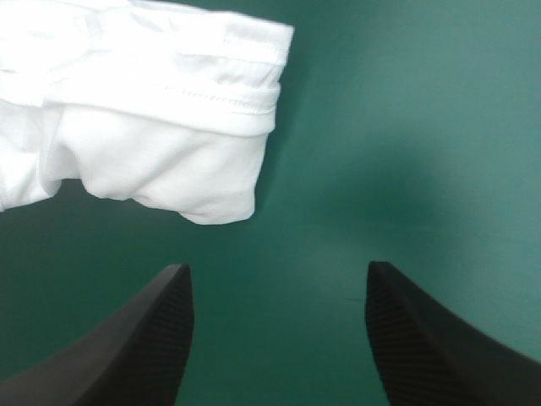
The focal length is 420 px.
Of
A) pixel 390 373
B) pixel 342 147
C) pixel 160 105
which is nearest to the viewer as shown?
pixel 390 373

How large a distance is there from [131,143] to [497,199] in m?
0.181

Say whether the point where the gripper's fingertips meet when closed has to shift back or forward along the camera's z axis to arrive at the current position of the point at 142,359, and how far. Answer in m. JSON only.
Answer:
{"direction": "back", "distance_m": 0.039}

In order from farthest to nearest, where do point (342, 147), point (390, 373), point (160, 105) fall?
point (342, 147)
point (160, 105)
point (390, 373)

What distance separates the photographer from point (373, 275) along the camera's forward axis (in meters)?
0.112

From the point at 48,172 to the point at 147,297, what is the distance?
146 mm

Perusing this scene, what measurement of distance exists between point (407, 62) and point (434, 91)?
2.1 cm

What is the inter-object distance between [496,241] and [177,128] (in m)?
0.167

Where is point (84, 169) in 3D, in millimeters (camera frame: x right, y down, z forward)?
(-88, -7, 200)

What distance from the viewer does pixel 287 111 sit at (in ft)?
0.792

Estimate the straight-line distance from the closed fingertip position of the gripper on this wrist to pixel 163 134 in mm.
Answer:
101

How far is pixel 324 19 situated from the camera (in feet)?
0.766

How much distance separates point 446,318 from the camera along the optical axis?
0.286ft

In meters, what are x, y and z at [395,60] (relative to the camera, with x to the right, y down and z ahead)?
(0.067, -0.066, 0.224)

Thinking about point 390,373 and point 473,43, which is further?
point 473,43

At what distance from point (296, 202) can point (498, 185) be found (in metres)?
0.104

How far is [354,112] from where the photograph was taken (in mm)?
231

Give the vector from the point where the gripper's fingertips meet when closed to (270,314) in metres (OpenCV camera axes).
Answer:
(-0.001, 0.046, 0.129)

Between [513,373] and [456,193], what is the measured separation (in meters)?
0.163

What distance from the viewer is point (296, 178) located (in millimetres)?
242

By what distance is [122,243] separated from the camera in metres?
0.281

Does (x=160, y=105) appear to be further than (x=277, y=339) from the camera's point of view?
No

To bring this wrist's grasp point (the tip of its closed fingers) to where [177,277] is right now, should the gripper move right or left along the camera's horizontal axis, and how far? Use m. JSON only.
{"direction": "left", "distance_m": 0.025}

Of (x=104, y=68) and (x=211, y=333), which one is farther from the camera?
(x=211, y=333)

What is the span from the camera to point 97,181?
0.670ft

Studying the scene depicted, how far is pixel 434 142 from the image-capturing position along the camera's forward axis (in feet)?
0.720

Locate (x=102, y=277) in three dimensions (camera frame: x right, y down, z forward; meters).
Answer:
(-0.114, 0.064, 0.287)
